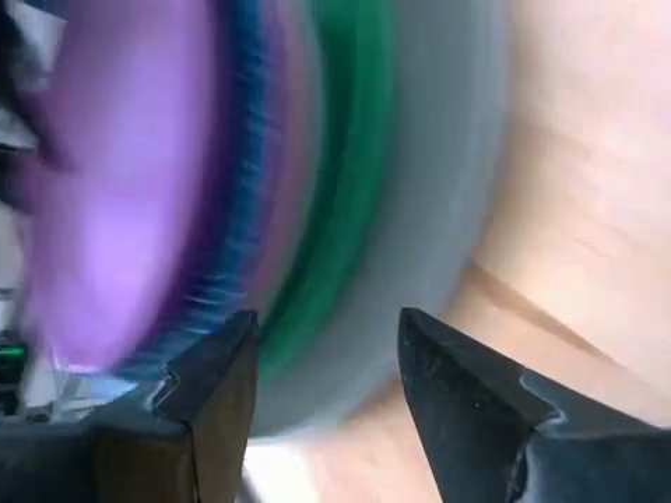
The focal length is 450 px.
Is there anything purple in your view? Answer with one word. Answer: Yes
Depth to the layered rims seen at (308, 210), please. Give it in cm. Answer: Roughly 15.6 centimetres.
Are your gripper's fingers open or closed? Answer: The gripper's fingers are open, with a gap between them.
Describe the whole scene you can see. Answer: A nested stack of round, dish-like items in purple, blue, pink, green and grey fills the left and middle of the blurry view. A light tan surface with a darker diagonal line is on the right. Two black gripper fingers reach in from the bottom edge.
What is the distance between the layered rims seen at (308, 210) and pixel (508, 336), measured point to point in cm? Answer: Roughly 7.3 centimetres.
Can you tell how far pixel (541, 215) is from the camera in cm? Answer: Roughly 13.7 centimetres.
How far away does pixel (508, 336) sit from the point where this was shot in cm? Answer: Roughly 13.9 centimetres.
